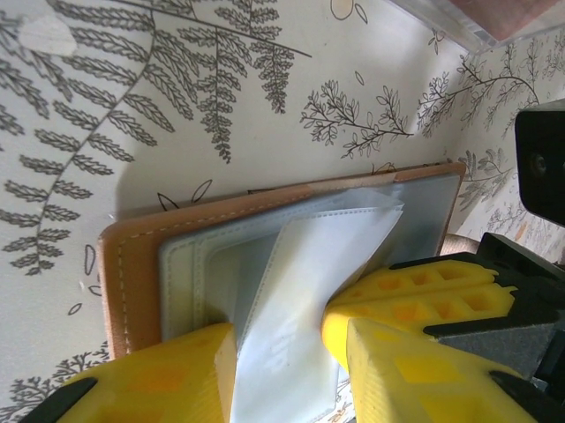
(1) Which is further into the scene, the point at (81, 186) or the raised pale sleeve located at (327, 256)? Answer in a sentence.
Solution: Looking at the point at (81, 186) and the raised pale sleeve located at (327, 256), the one further back is the raised pale sleeve located at (327, 256).
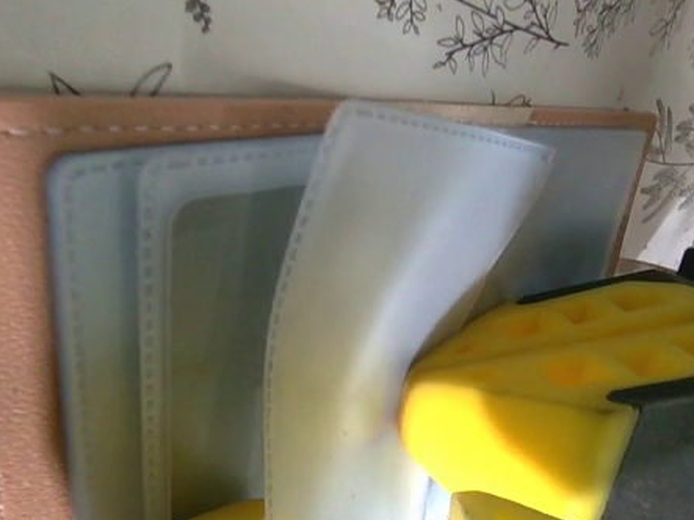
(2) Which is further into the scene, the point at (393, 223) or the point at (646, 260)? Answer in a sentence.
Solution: Looking at the point at (393, 223) and the point at (646, 260), the one further back is the point at (646, 260).
